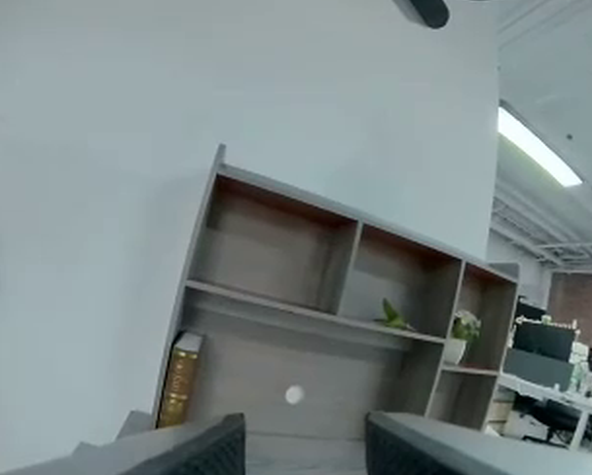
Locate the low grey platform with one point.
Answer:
[82, 454]

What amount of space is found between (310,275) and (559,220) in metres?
4.168

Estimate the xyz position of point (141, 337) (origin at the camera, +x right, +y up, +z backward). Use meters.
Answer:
(-0.353, -0.222, -0.598)

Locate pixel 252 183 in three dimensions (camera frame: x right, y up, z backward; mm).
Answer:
(-84, 104, -560)

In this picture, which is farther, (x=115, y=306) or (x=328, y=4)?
(x=328, y=4)

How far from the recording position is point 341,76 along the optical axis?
79.7cm

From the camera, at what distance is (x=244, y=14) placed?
73.9cm

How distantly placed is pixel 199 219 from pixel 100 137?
0.368 metres

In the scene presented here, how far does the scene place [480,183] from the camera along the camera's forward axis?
0.906 m

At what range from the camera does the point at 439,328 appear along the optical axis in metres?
0.679

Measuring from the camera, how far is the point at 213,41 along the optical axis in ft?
2.326

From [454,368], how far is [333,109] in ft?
2.508

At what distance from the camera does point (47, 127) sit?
58.1 centimetres

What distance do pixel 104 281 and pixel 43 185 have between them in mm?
276

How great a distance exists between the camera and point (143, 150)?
2.101ft

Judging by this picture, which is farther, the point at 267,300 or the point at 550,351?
the point at 550,351

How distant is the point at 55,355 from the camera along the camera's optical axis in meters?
0.538

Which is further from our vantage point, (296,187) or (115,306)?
(296,187)
